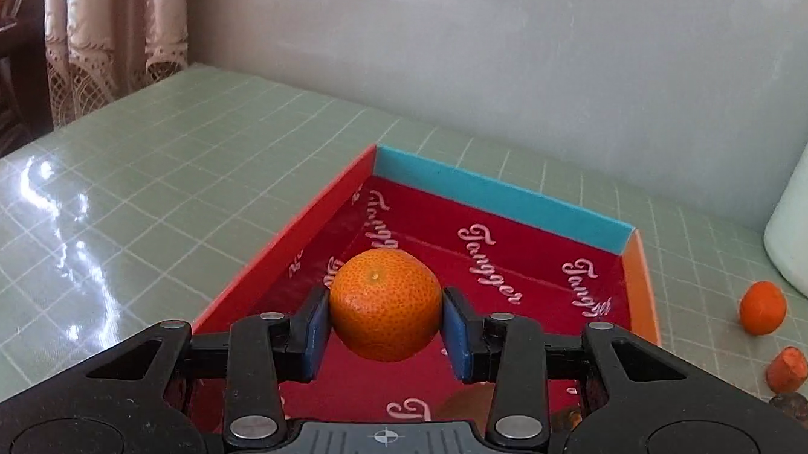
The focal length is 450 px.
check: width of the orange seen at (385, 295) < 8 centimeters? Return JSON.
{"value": true}

